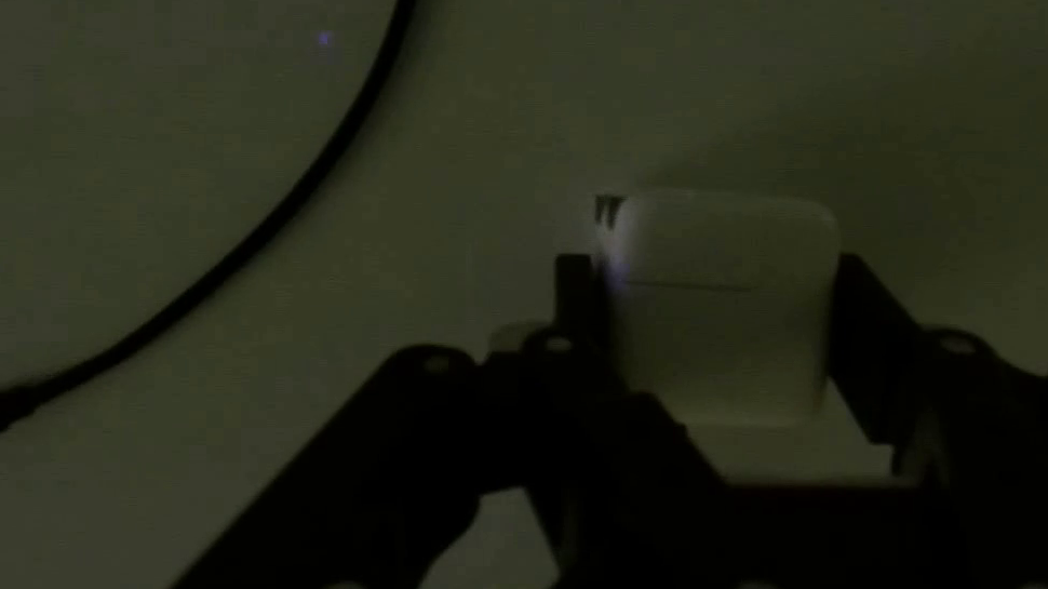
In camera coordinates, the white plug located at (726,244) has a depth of 14.2 cm.
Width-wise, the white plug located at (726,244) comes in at 4.0 cm.
